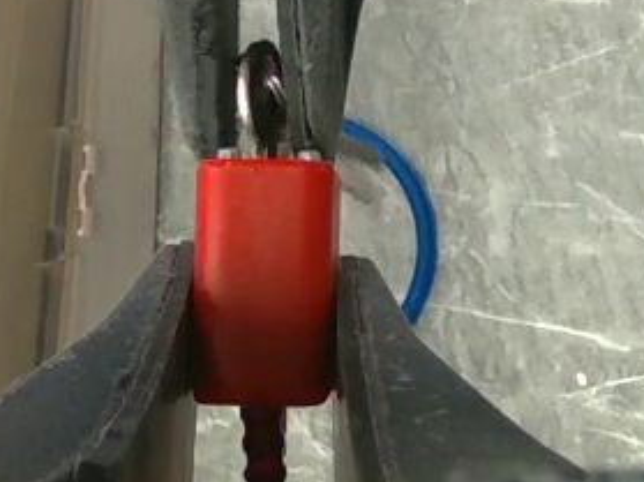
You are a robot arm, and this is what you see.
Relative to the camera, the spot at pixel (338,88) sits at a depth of 13.4 centimetres.
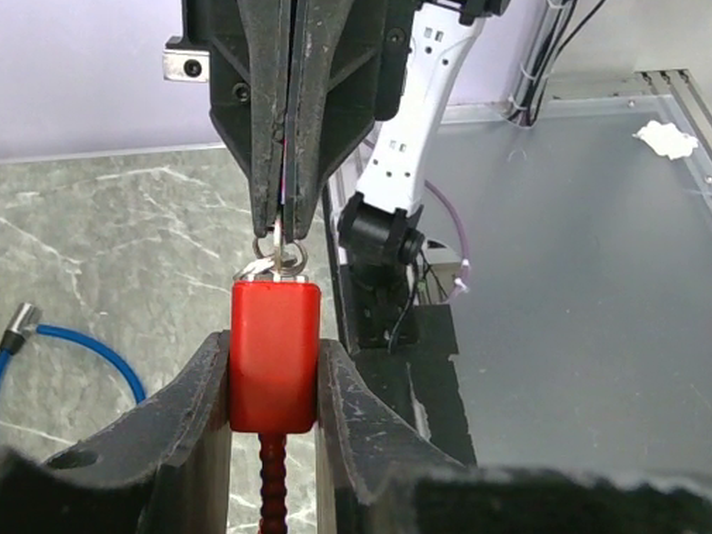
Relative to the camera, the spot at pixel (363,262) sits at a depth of 69.2 centimetres.
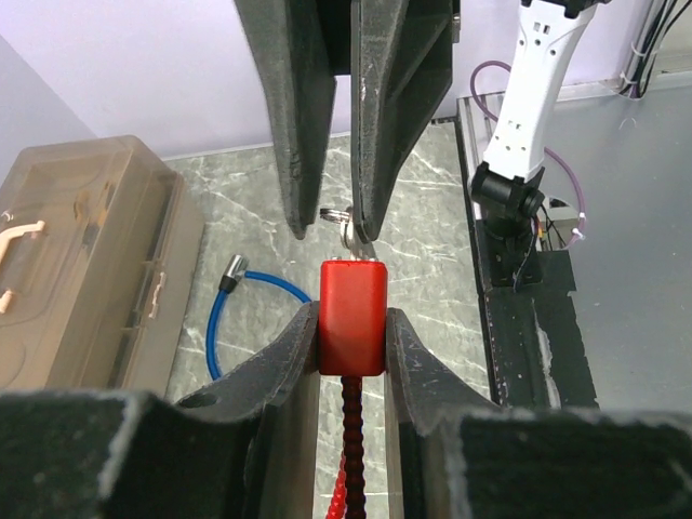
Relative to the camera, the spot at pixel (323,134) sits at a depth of 15.5 centimetres.
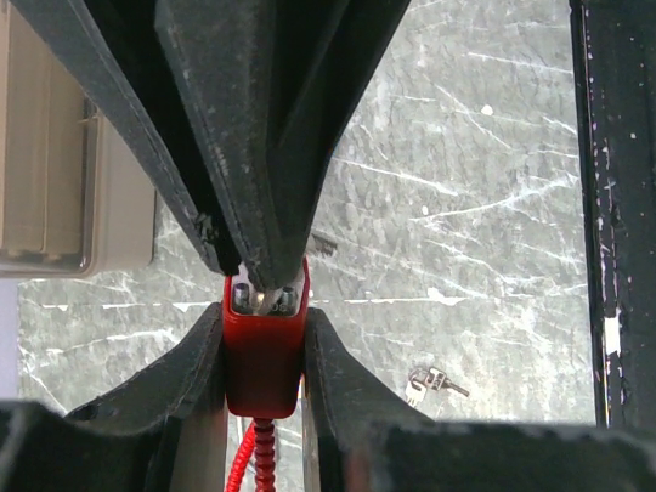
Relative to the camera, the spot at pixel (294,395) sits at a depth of 8.4 centimetres.
